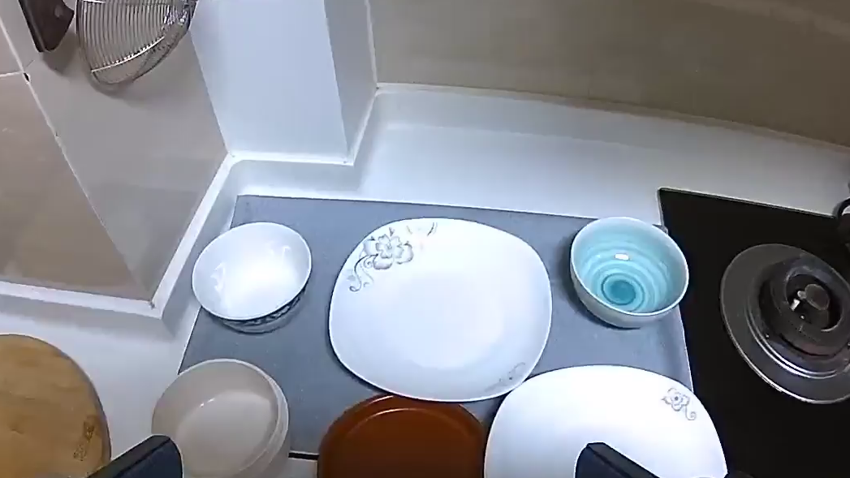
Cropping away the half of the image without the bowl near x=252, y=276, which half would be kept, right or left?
Left.
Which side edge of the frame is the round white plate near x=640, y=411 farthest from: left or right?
Left.
